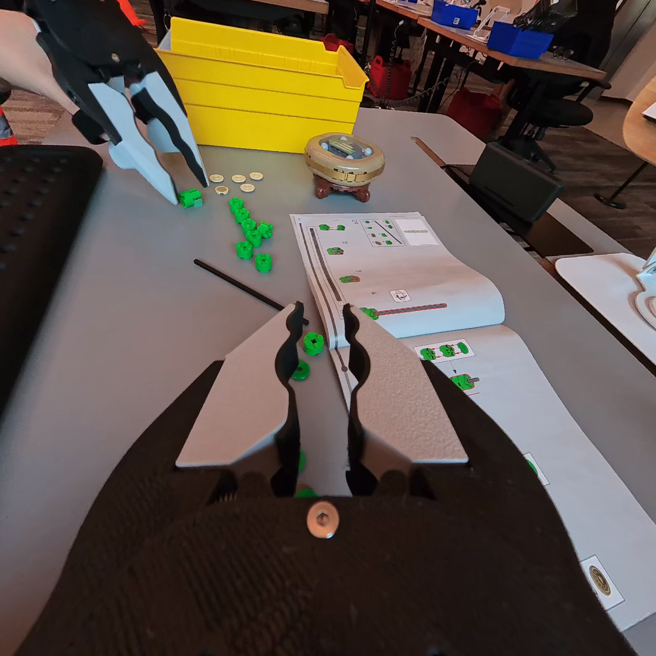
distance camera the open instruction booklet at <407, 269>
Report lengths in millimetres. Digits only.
292

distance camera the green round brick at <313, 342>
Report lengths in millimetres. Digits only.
222

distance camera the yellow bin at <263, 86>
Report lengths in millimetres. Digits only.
356

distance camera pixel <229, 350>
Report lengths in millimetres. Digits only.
213

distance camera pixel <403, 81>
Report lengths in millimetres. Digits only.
3140

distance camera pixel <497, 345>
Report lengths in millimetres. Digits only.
245

